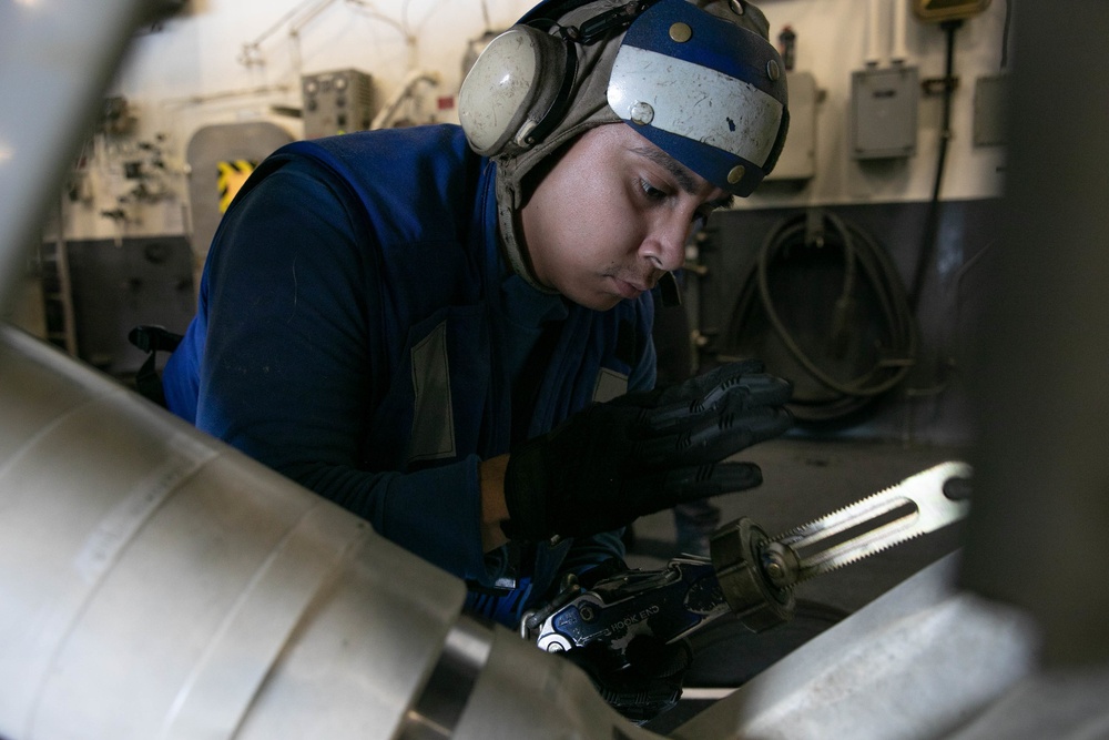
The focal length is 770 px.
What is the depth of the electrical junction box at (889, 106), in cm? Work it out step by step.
Edge pixels: (884, 67), (884, 159)
True size ≈ 38.2 cm
Size in pixels = 159 − 67 = 92 px
Depth = focal length × true size / size in pixels = 770 × 38.2 / 92 = 319.7 cm
